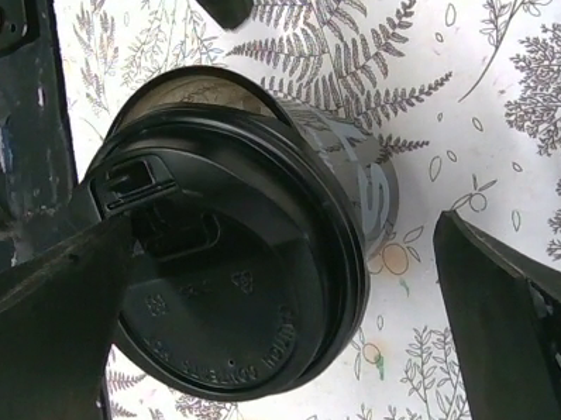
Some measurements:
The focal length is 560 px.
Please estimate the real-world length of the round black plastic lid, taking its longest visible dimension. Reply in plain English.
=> At its longest, the round black plastic lid measures roughly 3.7 inches.
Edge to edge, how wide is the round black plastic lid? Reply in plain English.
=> Edge to edge, the round black plastic lid spans 2.3 inches.
